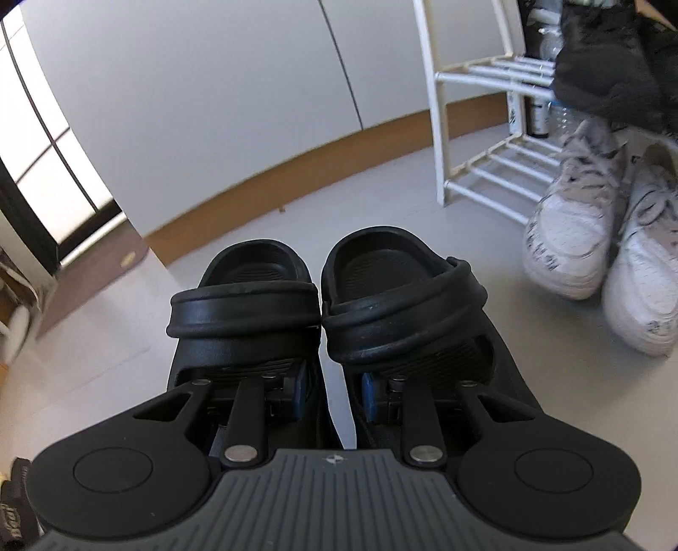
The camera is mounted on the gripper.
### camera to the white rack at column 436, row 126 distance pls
The white rack at column 436, row 126 sits about 390 millimeters away.

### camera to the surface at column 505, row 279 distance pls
The surface at column 505, row 279 sits about 344 millimeters away.

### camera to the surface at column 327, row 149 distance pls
The surface at column 327, row 149 sits about 571 millimeters away.

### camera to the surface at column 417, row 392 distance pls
The surface at column 417, row 392 sits about 80 millimeters away.

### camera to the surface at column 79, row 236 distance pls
The surface at column 79, row 236 sits about 915 millimeters away.

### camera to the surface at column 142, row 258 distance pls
The surface at column 142, row 258 sits about 699 millimeters away.

